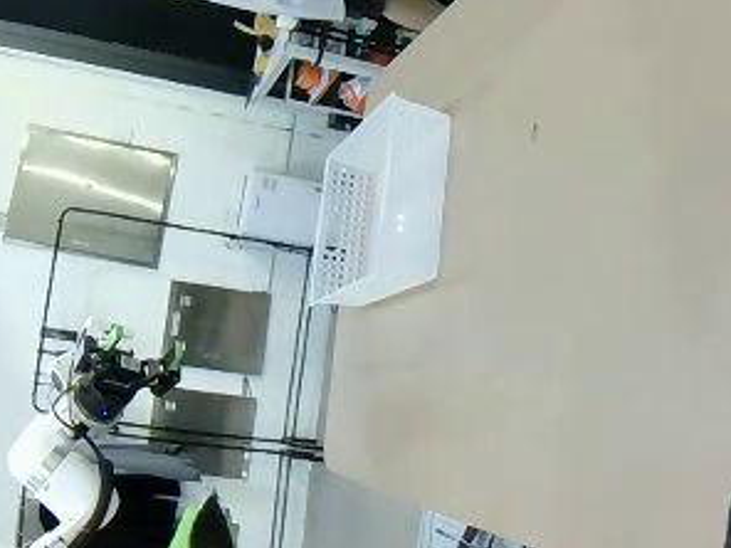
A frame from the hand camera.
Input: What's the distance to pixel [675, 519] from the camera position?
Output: ~514mm
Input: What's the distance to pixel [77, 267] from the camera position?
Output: ~4286mm
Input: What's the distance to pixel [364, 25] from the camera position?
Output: ~3327mm
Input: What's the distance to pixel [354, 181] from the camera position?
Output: ~1224mm
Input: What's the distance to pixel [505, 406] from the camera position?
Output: ~758mm
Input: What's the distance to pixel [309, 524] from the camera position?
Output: ~4407mm
